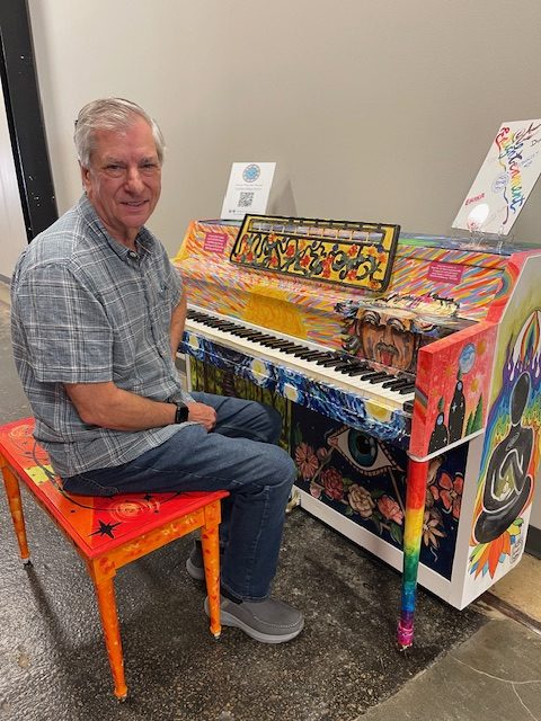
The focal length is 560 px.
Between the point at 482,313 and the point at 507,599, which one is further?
the point at 507,599

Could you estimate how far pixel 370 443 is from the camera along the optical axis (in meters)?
1.84

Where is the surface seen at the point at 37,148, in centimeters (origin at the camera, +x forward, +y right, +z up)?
(479, -200, 183)

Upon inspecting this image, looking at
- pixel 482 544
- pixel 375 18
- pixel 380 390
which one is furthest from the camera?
pixel 375 18

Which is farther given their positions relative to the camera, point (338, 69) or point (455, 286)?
point (338, 69)

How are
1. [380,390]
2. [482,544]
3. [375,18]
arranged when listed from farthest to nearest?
[375,18] → [482,544] → [380,390]

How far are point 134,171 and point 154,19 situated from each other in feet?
7.27

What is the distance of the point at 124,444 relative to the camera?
4.42 feet

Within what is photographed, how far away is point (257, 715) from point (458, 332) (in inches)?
41.6

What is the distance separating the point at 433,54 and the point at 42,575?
218 centimetres

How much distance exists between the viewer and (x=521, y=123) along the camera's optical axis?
1532 millimetres

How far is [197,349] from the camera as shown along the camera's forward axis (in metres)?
1.91

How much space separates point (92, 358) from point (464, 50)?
1486 millimetres

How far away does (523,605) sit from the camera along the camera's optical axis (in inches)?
68.0

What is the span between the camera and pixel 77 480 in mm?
1387

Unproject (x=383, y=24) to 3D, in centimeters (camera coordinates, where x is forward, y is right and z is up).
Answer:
(193, 39, 117)

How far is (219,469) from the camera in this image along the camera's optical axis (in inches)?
54.9

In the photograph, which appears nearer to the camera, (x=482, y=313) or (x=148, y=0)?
(x=482, y=313)

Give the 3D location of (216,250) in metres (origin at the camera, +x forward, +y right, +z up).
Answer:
(2.21, -0.21, 0.44)

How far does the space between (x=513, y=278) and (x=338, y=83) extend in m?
1.21

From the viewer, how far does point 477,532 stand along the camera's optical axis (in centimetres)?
158

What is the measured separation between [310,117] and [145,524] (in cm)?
175

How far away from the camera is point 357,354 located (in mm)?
1574
